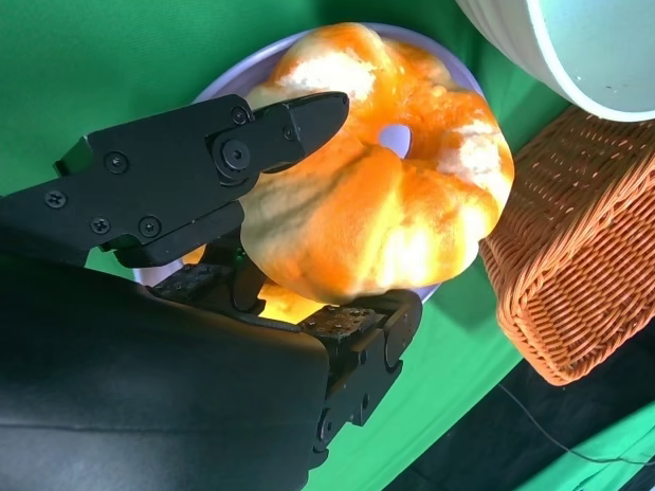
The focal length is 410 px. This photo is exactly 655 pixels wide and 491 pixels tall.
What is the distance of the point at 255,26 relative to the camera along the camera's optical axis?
160 mm

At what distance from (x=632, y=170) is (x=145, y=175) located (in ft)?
0.73

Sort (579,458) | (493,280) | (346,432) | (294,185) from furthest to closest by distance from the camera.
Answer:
(579,458) > (346,432) > (493,280) > (294,185)

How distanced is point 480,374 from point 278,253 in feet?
1.28

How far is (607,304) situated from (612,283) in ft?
0.06

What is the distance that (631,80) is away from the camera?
0.17 m

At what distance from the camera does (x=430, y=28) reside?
0.630 ft

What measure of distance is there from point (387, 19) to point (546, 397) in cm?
69.5

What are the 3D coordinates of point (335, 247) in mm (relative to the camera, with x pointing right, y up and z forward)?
(2, 0, 115)

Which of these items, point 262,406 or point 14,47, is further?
point 14,47

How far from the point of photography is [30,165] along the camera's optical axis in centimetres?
15.3

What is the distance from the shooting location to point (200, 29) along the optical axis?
152mm

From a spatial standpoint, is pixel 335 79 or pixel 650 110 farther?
pixel 650 110

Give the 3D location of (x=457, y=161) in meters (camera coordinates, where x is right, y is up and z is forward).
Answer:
(0.043, 0.028, 0.134)

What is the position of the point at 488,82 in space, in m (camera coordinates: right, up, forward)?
(0.090, 0.091, 0.226)

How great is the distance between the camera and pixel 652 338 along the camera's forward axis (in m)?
0.63

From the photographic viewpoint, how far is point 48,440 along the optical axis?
4.3cm

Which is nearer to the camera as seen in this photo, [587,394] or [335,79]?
[335,79]

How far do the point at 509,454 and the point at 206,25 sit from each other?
744mm

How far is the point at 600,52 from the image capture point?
18.3 cm

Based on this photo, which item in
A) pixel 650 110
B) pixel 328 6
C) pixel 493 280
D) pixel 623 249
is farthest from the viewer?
pixel 623 249

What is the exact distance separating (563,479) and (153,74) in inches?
30.03

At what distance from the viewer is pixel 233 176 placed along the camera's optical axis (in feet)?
0.27
